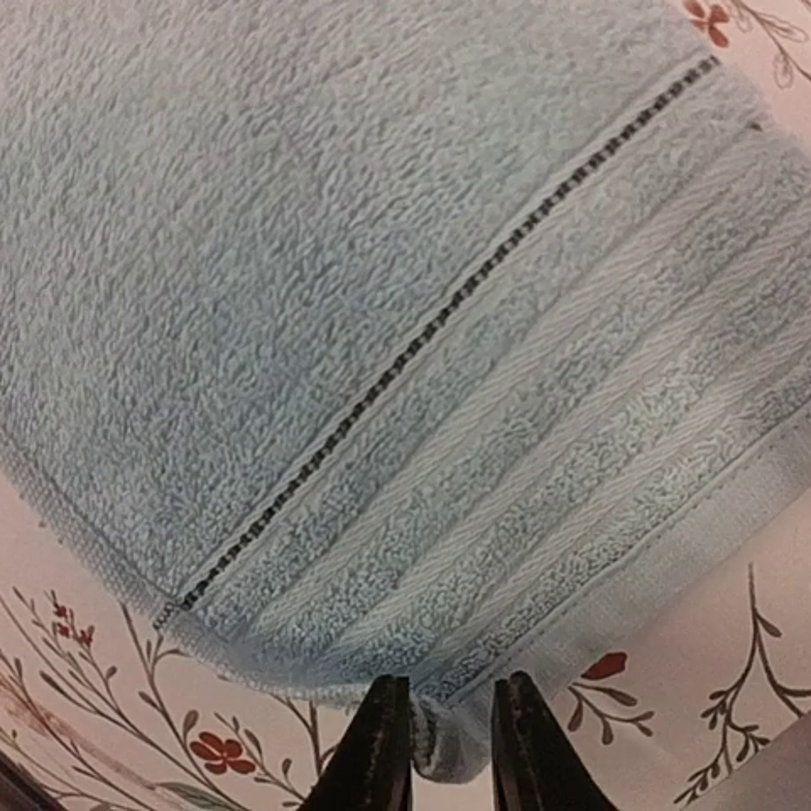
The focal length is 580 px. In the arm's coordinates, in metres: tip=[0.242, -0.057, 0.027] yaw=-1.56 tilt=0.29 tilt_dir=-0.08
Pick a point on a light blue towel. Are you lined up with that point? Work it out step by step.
Light blue towel: at (401, 337)
Where the gripper would land: (448, 649)
Offset right in the picture ≈ -0.006 m
Offset up in the picture ≈ 0.062 m
Picture right, in the arm's axes = (cos(yaw), sin(yaw)) = (cos(-1.56), sin(-1.56)) = (0.011, -1.000)
Picture up, in the arm's axes = (-sin(yaw), cos(yaw)) = (1.000, 0.011)
Move = offset right × picture right + offset up × picture up = -0.006 × (0.011, -1.000) + 0.062 × (1.000, 0.011) = (0.062, 0.007) m
Target = tip + move = (0.242, -0.057) + (0.062, 0.007) = (0.304, -0.050) m
Length of the move = √(0.062² + 0.007²) = 0.062 m
Lined up (within 0.02 m)? 0.062 ≥ 0.02, so no
